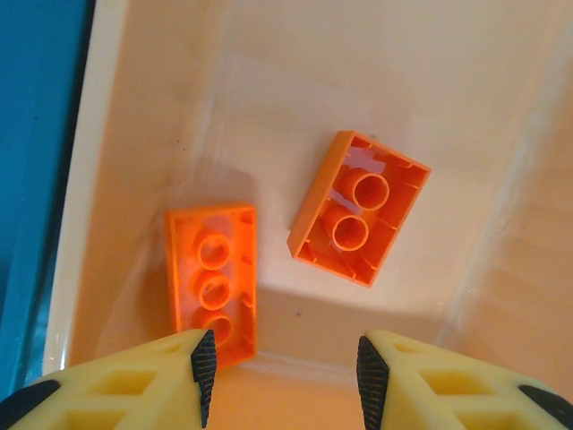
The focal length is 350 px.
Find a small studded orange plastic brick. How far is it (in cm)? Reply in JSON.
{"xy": [209, 241], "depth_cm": 12.6}
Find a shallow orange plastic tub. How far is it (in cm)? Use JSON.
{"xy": [218, 102], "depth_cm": 12.9}
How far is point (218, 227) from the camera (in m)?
0.127
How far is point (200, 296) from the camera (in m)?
0.126
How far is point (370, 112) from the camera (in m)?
0.137
